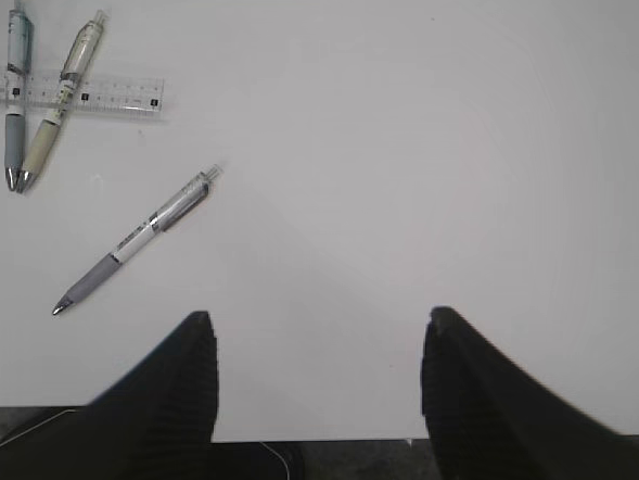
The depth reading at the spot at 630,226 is 39.0 centimetres.
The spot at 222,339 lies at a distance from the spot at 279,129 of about 15.7 centimetres.
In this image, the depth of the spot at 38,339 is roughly 37.3 centimetres.
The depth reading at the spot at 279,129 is 39.5 centimetres.
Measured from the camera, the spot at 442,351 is 10.4 centimetres away.
